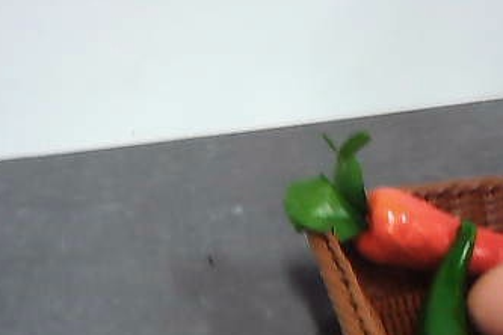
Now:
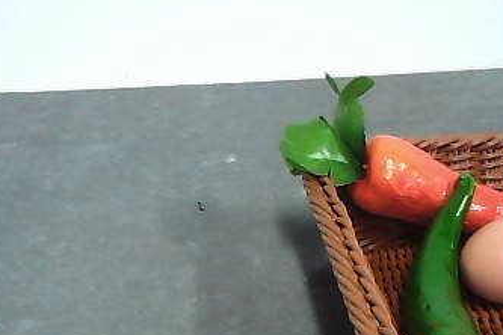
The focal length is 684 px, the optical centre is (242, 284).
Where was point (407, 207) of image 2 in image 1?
[410, 257]
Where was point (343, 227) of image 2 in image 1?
[348, 283]
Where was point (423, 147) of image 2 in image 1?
[423, 195]
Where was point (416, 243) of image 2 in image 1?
[423, 289]
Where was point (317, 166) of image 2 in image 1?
[321, 224]
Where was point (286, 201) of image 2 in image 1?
[294, 250]
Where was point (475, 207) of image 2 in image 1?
[477, 252]
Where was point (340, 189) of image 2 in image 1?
[344, 243]
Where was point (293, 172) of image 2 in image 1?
[298, 230]
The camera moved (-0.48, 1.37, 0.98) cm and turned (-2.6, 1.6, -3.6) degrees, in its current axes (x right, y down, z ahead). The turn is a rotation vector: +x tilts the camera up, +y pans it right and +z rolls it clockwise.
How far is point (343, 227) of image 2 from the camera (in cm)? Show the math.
Same point in image 1: (348, 283)
Lens distortion: small
Corrected for the turn = (348, 283) rotated by (2.6, -1.6, 3.6) degrees = (329, 258)
Parallax in y = 258 − 227 = 31 px
Pixels from centre = 258 − 284 = -26 px
Depth = (focal length × move down − pixels from centre × move ahead) ÷ parallax = (684 × 1.37 − (-26) × 0.98) ÷ 31 = (937.08 − (-25.48)) ÷ 31 = 962.56 ÷ 31 = 31.1 cm
